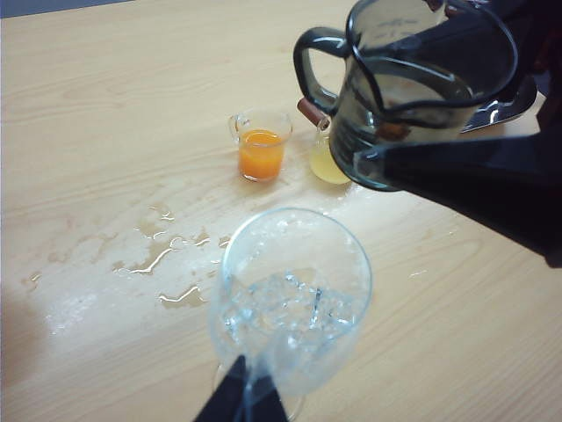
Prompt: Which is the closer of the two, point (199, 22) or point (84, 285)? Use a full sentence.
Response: Of point (84, 285) and point (199, 22), the one nearer the lens is point (84, 285).

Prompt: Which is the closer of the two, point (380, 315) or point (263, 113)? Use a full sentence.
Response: Of point (263, 113) and point (380, 315), the one nearer the lens is point (380, 315).

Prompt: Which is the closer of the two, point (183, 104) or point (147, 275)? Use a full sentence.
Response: Of point (147, 275) and point (183, 104), the one nearer the lens is point (147, 275).

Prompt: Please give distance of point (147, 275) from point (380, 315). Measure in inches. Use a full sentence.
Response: As the crow flies, point (147, 275) to point (380, 315) is 8.6 inches.

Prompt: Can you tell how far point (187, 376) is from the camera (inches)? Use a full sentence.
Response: The distance between the camera and point (187, 376) comes out to 12.7 inches.

